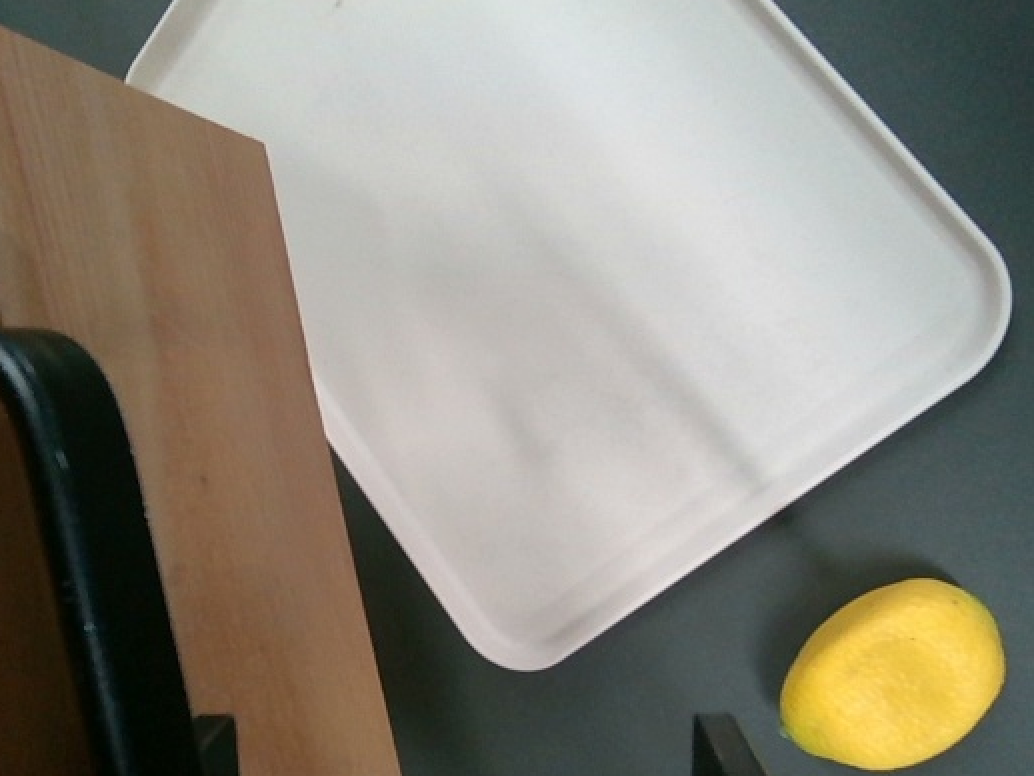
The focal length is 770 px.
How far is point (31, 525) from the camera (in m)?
0.133
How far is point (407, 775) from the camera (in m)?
0.406
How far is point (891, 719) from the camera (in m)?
0.272
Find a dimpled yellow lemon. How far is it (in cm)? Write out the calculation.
Position in the image: (893, 673)
Endpoints: (816, 757), (974, 599)
Span in pixels = √((974 − 816)² + (757 − 599)²) = 223 px
Physical span ≈ 8.1 cm
Distance from the camera = focal length × physical span ÷ span in pixels = 770 × 8.1 ÷ 223 = 28.0 cm
